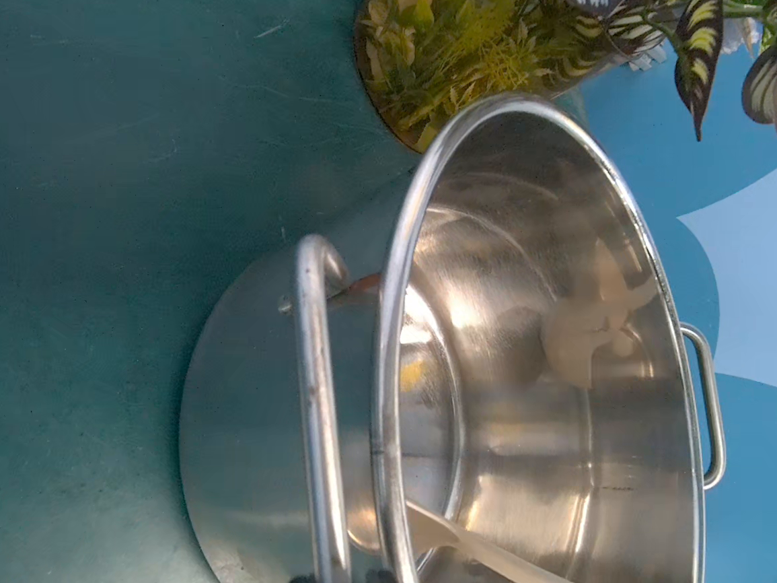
Please find the distance between the potted plant located at (475,25) and the gripper's fingertips. In inches, please. Roughly is fine.
About 13 inches.
